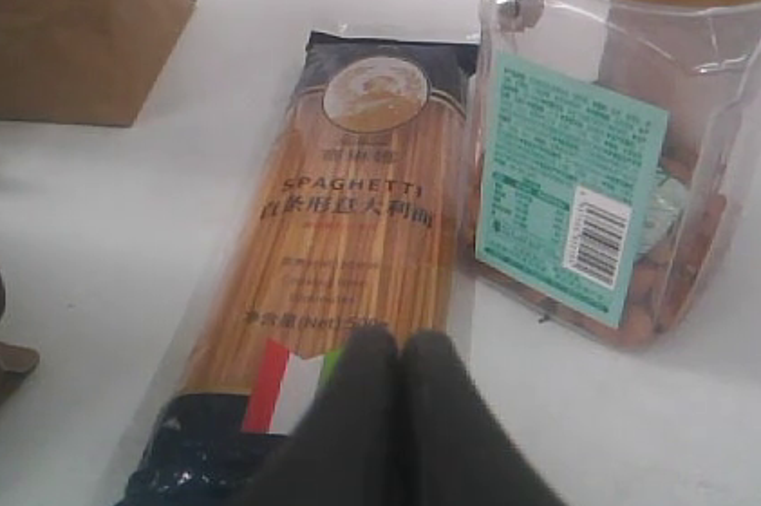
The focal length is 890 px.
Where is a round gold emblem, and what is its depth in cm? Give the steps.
Position in the image: (375, 94)
Endpoints: (325, 105), (427, 82)
Size in pixels = √((427 - 325)² + (105 - 82)²) = 105 px
True size ≈ 5.2 cm
Depth = focal length × true size / size in pixels = 890 × 5.2 / 105 = 44.1 cm
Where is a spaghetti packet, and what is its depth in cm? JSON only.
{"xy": [322, 288], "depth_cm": 33.0}
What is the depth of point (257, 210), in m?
0.377
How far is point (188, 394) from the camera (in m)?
0.293
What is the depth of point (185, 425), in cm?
28.4
